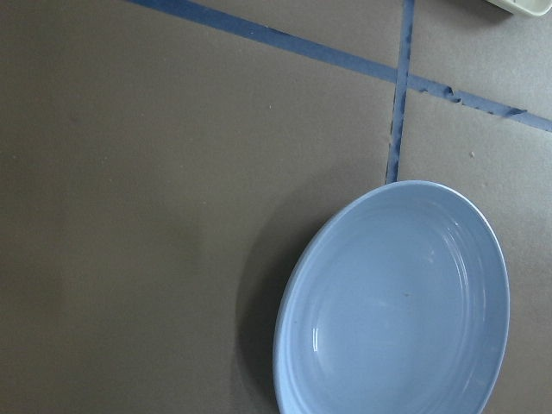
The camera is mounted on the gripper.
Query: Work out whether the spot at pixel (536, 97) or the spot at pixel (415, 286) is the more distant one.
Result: the spot at pixel (536, 97)
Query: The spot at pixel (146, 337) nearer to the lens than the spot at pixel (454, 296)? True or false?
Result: true
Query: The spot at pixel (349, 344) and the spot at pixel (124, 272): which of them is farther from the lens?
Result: the spot at pixel (349, 344)
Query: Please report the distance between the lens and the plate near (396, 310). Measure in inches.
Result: 11.2 inches
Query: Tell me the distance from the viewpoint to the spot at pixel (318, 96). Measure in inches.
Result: 9.9 inches
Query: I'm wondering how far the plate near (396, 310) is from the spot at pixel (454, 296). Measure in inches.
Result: 2.3 inches
